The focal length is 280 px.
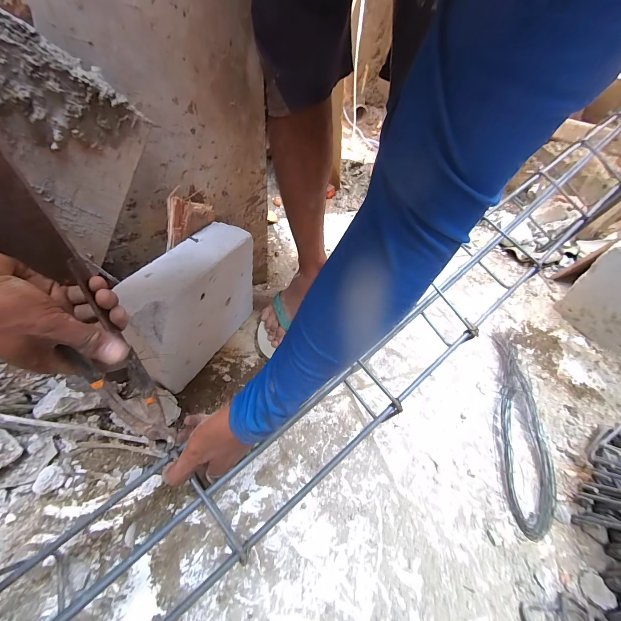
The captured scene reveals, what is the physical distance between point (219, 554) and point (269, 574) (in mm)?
66

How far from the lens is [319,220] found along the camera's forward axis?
21.27 inches

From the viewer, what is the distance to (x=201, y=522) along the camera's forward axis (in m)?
0.371

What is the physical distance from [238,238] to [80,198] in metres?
0.211

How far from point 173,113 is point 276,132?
0.467ft

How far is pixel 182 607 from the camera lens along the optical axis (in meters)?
0.262

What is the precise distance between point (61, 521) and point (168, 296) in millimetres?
316

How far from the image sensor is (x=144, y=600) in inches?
12.64

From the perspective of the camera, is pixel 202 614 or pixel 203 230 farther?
pixel 203 230

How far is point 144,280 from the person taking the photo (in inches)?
14.86

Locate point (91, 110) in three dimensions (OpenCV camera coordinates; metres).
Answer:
(-0.249, -0.227, 0.320)

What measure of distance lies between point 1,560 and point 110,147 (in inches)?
19.90

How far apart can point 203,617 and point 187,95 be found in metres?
0.640

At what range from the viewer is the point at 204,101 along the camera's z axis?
392mm

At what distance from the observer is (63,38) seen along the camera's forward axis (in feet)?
1.018

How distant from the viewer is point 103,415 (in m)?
0.437

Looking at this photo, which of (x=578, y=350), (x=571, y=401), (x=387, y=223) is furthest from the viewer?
(x=578, y=350)

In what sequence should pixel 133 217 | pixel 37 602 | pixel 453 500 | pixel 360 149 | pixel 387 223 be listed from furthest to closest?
pixel 360 149
pixel 133 217
pixel 453 500
pixel 37 602
pixel 387 223

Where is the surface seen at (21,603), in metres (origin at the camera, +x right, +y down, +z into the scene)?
(-0.316, 0.321, 0.309)

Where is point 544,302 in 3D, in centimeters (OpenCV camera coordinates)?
(61.4, -2.0, 74.0)

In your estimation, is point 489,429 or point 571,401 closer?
point 489,429

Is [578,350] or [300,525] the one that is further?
[578,350]

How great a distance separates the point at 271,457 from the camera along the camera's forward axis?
43.4 cm
